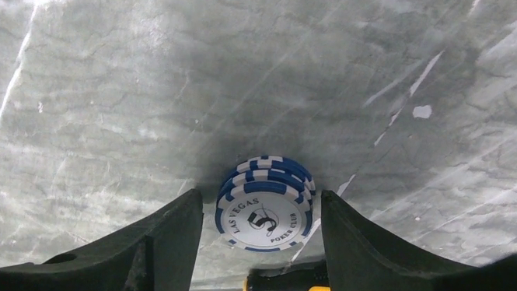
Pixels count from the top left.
Is the yellow-handled screwdriver found on the right side of the jaws from the camera's view?
(a) Yes (b) No
a
Find the left/right offset of the poker chip @ 263,219 relative to the tips of the gripper.
0.2 centimetres to the right
Need depth of the poker chip @ 263,219 from the camera.
(a) 44.4 centimetres (b) 24.3 centimetres (c) 13.3 centimetres
c
